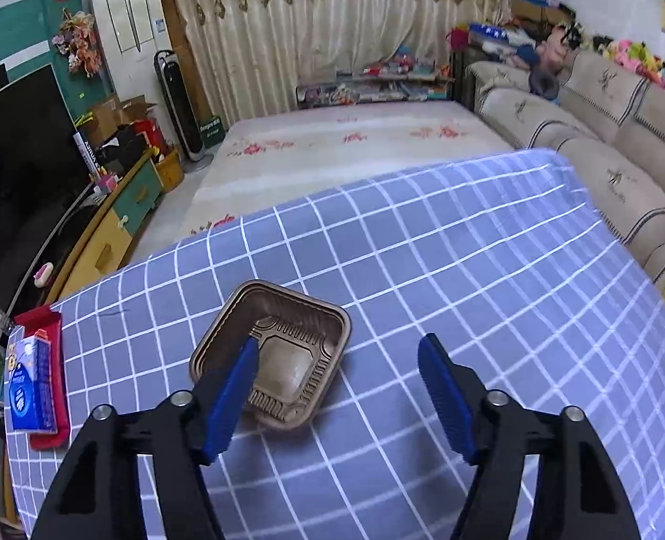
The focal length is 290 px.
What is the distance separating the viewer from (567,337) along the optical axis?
13.9 cm

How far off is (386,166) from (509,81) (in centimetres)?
117.0

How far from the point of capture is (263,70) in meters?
1.965

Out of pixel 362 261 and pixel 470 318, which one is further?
pixel 362 261

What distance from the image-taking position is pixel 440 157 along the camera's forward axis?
1.285 metres

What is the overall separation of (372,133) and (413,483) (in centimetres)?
168.4

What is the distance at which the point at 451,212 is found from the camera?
20.2 cm

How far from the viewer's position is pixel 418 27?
1750mm

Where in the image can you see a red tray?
[56, 336]

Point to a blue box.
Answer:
(30, 383)

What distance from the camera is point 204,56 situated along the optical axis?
5.747 ft

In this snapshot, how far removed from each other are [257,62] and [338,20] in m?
0.761

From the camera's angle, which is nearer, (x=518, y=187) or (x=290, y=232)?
(x=290, y=232)

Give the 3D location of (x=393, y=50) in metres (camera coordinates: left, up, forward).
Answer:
(-0.521, 1.888, 1.934)

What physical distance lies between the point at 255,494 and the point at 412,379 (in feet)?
0.335

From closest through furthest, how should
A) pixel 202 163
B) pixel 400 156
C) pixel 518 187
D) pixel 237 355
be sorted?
1. pixel 237 355
2. pixel 518 187
3. pixel 400 156
4. pixel 202 163

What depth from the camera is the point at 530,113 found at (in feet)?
3.655

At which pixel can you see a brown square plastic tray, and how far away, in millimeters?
(290, 331), 163 millimeters

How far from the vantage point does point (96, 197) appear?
1.118 metres

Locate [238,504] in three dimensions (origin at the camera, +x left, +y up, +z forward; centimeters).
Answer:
(4.7, -11.7, 10.4)

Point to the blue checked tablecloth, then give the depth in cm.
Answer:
(455, 265), 18.2 cm
